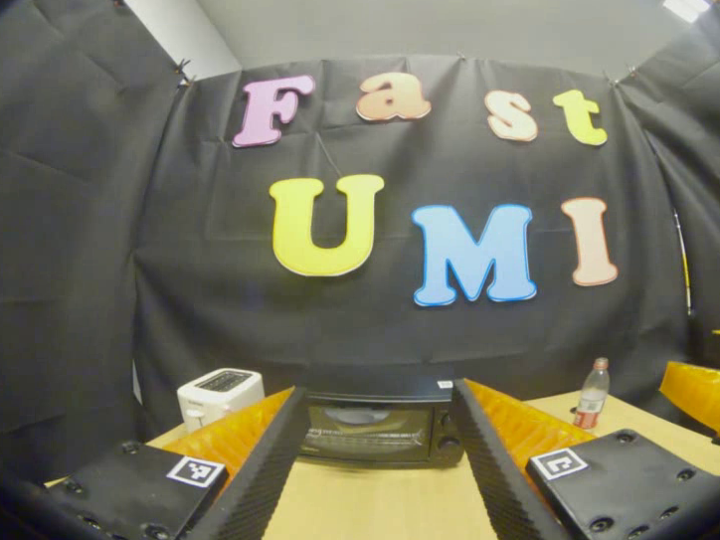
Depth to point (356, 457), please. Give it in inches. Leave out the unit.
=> 21.7
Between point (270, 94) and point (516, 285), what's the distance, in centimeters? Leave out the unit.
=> 116.0
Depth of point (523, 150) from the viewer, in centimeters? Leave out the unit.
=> 91.0
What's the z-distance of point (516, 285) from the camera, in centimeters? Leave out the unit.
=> 85.1
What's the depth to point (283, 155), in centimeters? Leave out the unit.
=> 97.2
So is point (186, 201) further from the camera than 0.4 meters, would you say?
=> yes
